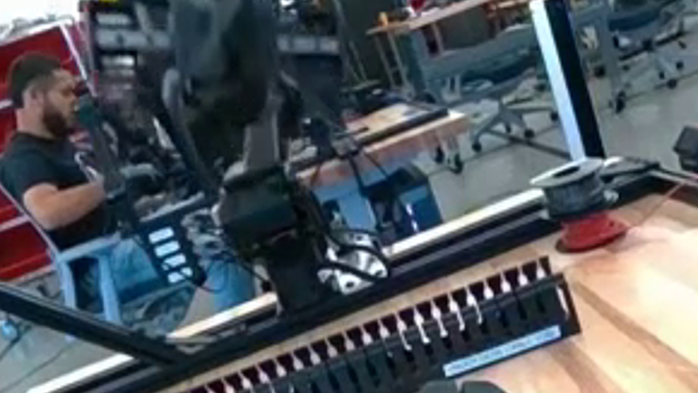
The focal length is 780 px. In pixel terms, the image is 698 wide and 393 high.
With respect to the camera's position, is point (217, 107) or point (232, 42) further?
point (217, 107)

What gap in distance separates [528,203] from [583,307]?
0.825 ft

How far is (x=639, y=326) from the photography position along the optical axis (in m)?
0.51

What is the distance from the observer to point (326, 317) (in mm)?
757

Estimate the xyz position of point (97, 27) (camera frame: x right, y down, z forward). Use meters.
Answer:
(-0.165, -0.110, 0.545)

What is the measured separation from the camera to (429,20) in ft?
15.39

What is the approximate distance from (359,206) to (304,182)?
1.75 metres

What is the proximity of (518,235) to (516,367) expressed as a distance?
10.42 inches

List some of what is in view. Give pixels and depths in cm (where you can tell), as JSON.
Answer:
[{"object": "channel", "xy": [335, 379], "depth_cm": 54.7}, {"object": "person", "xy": [49, 145]}]

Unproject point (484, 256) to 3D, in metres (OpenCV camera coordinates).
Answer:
(0.136, 0.060, 0.764)

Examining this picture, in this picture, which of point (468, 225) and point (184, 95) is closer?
point (184, 95)

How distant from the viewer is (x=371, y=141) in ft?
8.27

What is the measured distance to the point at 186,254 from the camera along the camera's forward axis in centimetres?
262.3

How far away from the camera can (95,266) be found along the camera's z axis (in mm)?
2941

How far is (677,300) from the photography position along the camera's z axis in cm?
52.4

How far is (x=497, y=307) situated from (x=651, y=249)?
0.18m

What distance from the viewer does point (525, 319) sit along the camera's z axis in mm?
539

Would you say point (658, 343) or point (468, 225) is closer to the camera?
point (658, 343)
